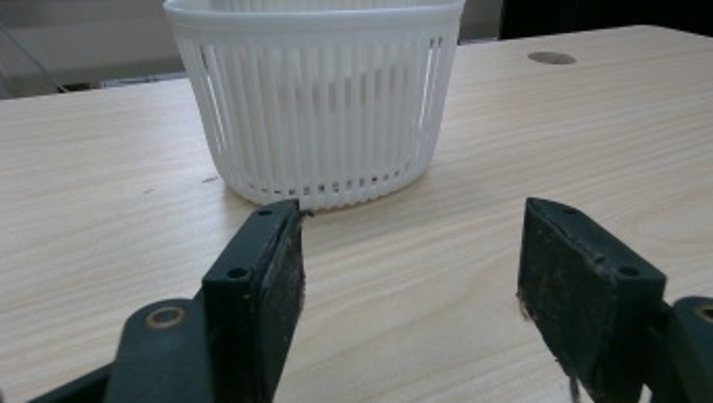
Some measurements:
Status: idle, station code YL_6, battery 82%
### Measure how much further back the spot at pixel (672,260) is relative to the spot at pixel (240,374). Use cm. Tell me briefly.
Just about 12.5 cm.

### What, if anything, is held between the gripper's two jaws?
Nothing is held between the gripper's jaws.

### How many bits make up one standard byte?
Eight bits

### What distance is the spot at pixel (188,347) from the camera at in cm? Answer in a sentence.
I'd estimate 6.2 cm.

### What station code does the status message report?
The station code is YL_6.

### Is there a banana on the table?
No, there is no banana on the table.

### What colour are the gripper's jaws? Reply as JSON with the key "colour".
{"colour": "black"}

